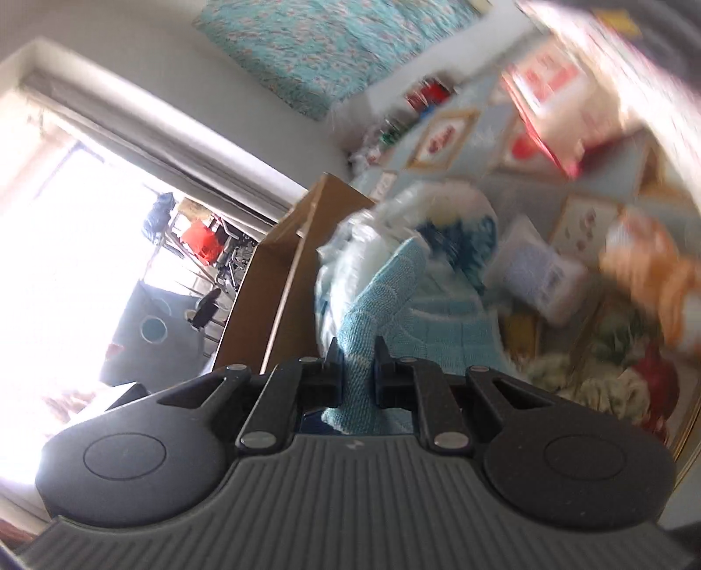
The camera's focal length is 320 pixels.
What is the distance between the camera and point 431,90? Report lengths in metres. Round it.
1.68 metres.
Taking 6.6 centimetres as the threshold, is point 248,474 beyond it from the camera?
No.
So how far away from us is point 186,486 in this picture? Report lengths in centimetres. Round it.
4 centimetres.
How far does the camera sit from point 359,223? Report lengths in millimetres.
360 millimetres.
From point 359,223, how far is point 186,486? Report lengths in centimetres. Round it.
33 centimetres.
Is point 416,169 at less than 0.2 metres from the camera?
No.
